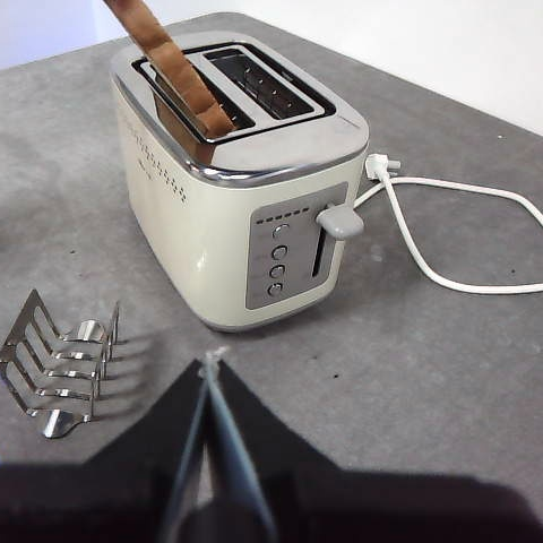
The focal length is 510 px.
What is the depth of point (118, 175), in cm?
64.6
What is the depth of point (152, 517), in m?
0.056
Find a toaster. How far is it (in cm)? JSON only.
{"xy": [247, 217], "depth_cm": 35.9}
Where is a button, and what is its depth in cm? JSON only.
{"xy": [282, 249], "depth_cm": 39.2}
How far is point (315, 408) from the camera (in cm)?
41.5
